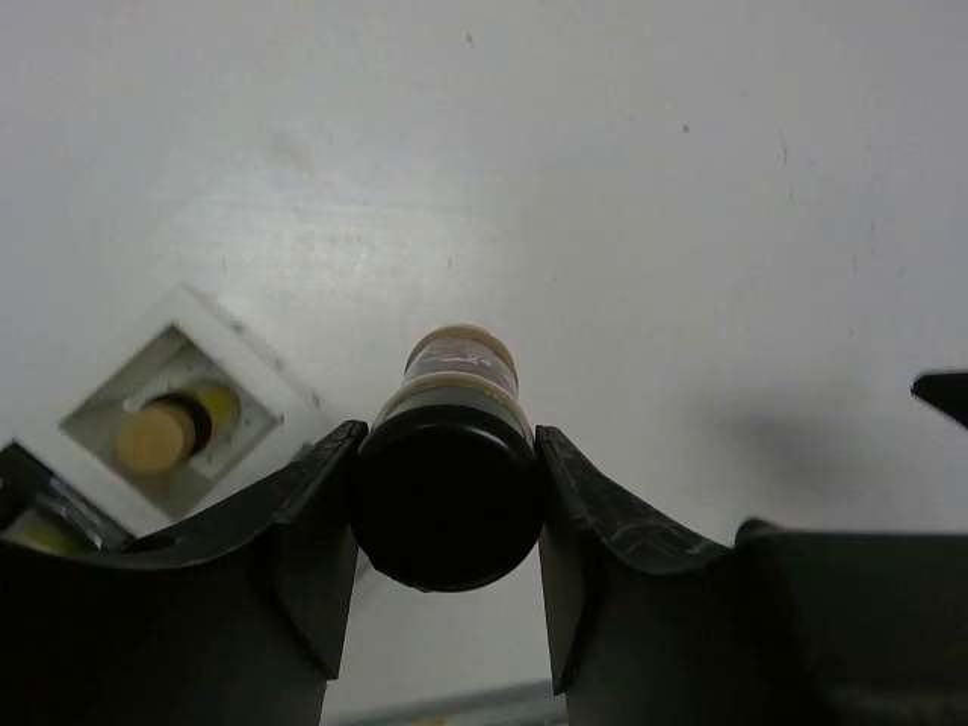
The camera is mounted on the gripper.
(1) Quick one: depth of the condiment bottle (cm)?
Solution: about 12.3cm
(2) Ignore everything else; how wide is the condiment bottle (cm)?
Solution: about 3.6cm
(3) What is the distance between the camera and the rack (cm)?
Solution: about 33.7cm
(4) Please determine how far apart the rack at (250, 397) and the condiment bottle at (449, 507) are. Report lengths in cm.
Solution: about 24.7cm
